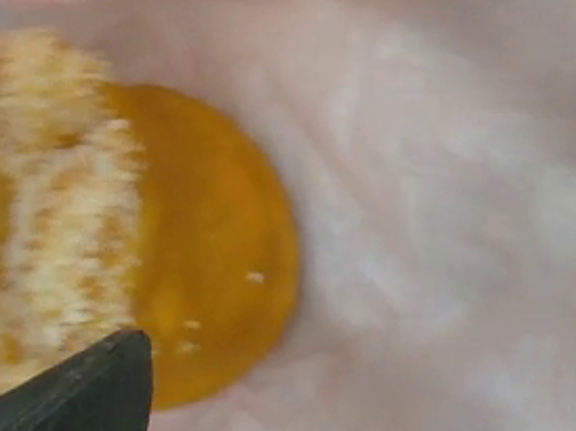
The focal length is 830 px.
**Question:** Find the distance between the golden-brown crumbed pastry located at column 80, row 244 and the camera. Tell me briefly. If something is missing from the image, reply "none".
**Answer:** 23.0 cm from the camera.

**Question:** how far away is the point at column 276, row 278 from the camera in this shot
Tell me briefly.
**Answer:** Roughly 26.9 cm.

